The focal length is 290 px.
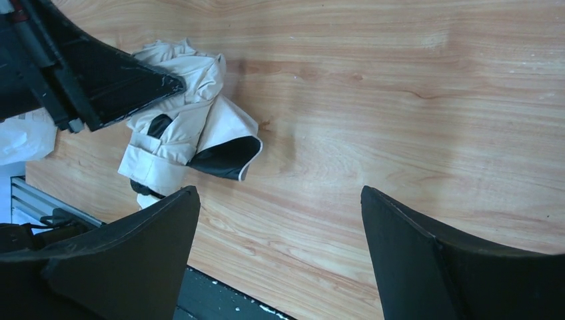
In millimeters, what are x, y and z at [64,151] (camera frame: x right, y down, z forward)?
(-402, -14, 529)

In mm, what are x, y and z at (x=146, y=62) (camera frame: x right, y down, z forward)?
(-114, -83, 245)

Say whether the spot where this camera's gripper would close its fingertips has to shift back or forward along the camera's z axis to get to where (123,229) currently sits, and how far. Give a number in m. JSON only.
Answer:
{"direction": "back", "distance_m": 0.061}

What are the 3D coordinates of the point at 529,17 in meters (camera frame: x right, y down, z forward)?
(0.177, -0.100, 0.201)

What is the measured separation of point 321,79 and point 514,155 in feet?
0.55

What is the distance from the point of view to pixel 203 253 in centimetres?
37.3

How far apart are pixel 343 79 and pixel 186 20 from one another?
0.725ft

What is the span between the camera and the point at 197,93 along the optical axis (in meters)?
0.26

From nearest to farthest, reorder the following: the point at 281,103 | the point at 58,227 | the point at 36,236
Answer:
the point at 281,103
the point at 36,236
the point at 58,227

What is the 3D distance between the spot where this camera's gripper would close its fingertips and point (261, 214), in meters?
0.18

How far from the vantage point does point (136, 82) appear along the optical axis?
0.23 meters

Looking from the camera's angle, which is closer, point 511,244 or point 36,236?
point 511,244

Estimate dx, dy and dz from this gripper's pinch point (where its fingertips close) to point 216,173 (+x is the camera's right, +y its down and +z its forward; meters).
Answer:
(-0.054, -0.004, 0.122)

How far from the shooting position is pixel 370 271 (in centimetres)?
26.9

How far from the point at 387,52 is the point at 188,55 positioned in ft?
0.58

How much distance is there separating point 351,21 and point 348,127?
9.7 centimetres

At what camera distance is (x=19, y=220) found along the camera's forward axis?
64.7 centimetres

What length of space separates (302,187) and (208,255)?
0.543 feet

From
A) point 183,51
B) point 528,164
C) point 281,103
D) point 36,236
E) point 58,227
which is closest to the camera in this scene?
point 528,164

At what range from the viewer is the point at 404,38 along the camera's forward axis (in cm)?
24.0

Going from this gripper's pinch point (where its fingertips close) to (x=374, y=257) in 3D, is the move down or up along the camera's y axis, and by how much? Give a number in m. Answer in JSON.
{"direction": "down", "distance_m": 0.026}

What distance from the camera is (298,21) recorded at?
285 mm

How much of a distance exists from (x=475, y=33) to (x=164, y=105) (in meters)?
0.26

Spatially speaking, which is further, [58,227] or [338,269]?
[58,227]

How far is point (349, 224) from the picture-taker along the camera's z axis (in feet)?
0.90

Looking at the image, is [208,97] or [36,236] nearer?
[208,97]

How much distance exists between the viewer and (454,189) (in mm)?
231
